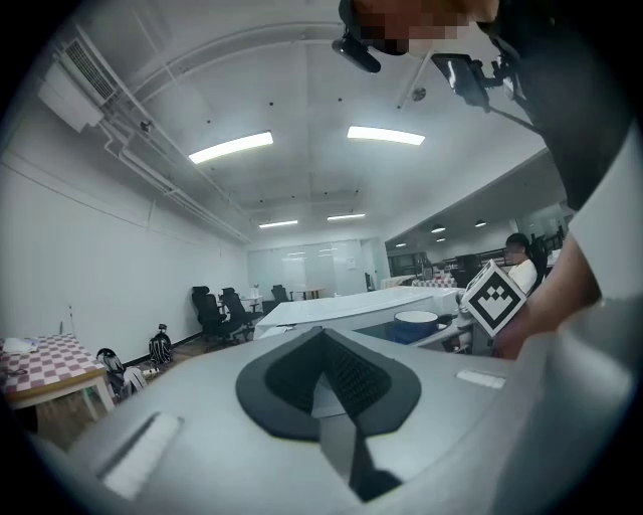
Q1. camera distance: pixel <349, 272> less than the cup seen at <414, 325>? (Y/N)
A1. N

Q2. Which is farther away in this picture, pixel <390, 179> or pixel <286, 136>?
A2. pixel <390, 179>

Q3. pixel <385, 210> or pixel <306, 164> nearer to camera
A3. pixel <306, 164>

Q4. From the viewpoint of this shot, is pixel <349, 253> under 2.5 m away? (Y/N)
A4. N

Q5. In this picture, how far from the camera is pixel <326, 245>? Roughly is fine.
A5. 6.1 m

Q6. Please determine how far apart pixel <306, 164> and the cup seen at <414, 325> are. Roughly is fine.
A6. 4.1 m

